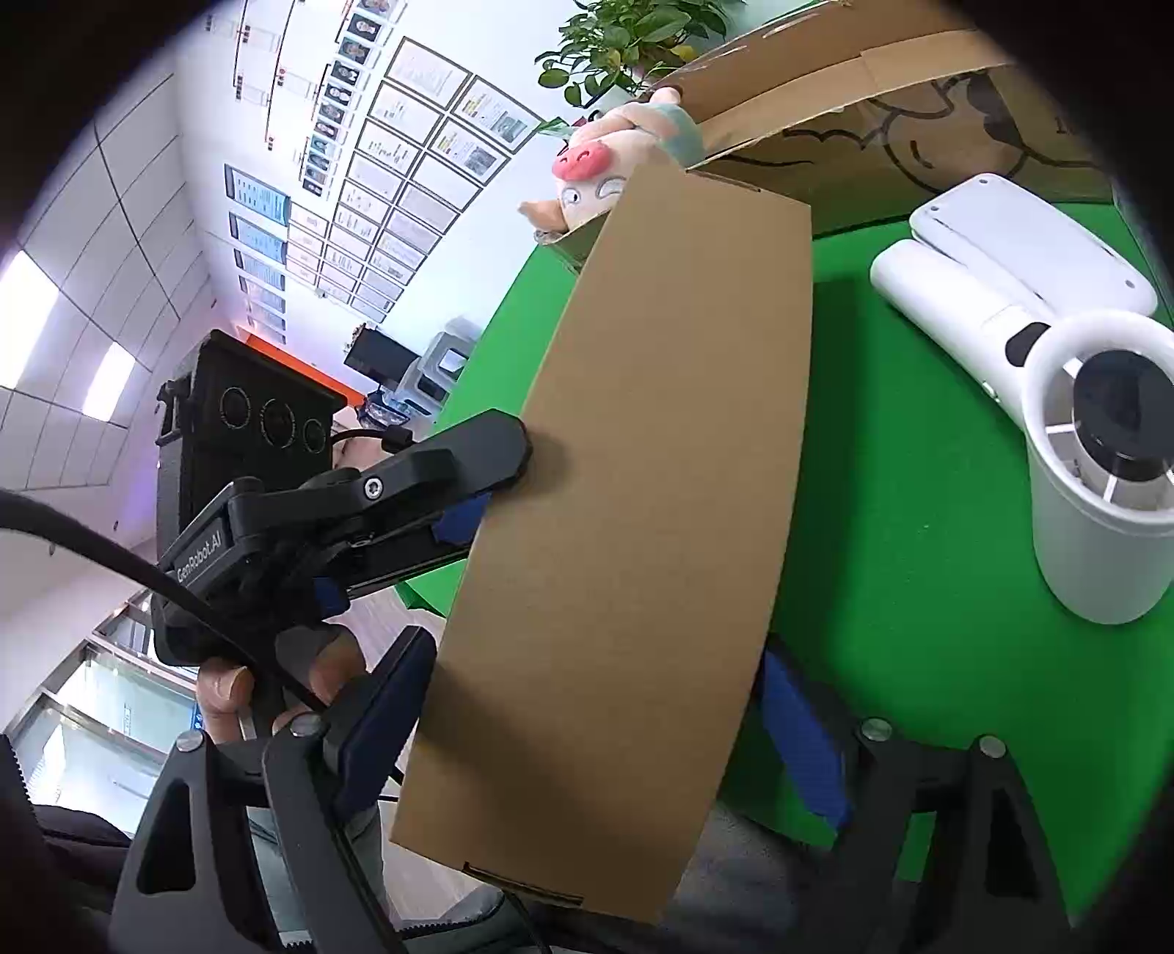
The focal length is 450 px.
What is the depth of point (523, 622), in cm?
10.2
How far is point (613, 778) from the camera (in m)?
0.091
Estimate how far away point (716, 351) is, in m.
0.119
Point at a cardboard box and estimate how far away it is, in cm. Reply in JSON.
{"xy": [601, 650], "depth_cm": 9.9}
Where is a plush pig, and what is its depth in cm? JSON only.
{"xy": [593, 170], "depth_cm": 24.0}
